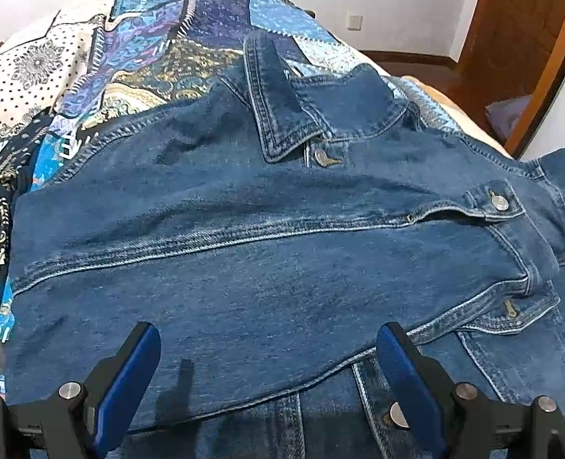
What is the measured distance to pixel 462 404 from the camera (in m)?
0.062

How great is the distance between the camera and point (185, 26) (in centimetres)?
37.0

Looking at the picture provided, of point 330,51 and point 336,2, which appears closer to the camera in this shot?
point 330,51

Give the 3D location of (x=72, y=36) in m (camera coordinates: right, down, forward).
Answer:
(-0.372, -0.357, 0.391)

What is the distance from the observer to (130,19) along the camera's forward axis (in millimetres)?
435

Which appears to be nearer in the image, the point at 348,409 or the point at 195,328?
the point at 348,409

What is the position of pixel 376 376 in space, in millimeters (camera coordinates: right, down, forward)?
(49, 74, 142)

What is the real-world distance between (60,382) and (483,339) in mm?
261

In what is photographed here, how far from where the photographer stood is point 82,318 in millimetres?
153

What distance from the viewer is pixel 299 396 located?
0.452 ft

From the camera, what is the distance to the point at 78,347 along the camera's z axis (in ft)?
0.469

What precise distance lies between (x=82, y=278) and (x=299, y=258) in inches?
5.47

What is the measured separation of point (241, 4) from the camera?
1.640ft

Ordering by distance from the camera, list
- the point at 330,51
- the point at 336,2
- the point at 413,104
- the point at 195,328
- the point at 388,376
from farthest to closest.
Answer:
the point at 336,2
the point at 330,51
the point at 413,104
the point at 195,328
the point at 388,376

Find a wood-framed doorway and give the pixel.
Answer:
(538,16)

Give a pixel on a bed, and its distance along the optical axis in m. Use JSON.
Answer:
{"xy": [185, 41], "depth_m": 0.316}

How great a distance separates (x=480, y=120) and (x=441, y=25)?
29.76 inches

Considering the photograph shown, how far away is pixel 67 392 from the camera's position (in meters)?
0.061

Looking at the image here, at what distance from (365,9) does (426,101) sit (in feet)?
4.863
